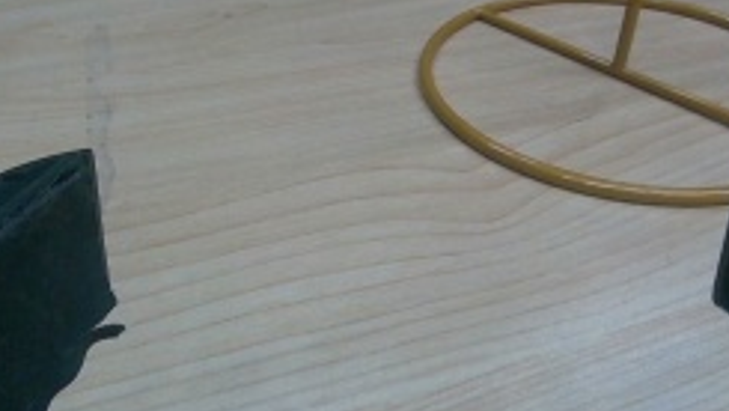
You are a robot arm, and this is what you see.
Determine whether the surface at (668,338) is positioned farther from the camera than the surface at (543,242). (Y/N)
N

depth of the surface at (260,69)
about 276 millimetres

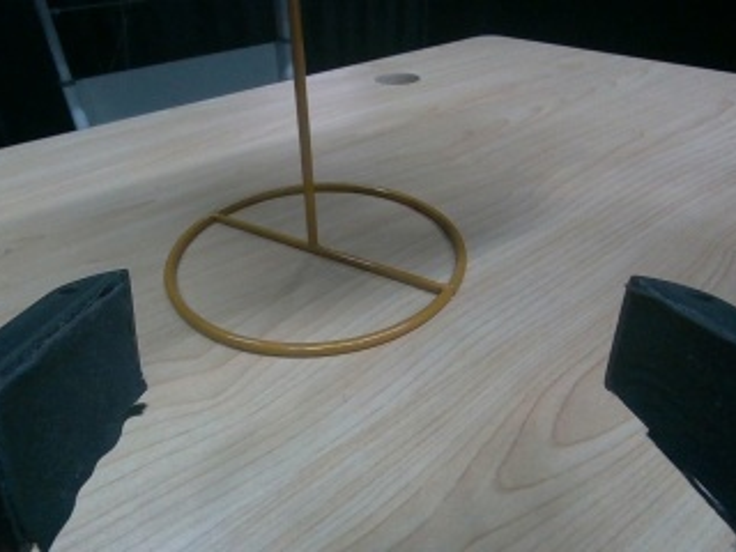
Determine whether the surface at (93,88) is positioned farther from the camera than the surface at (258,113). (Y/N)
Y

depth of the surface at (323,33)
about 2366 millimetres

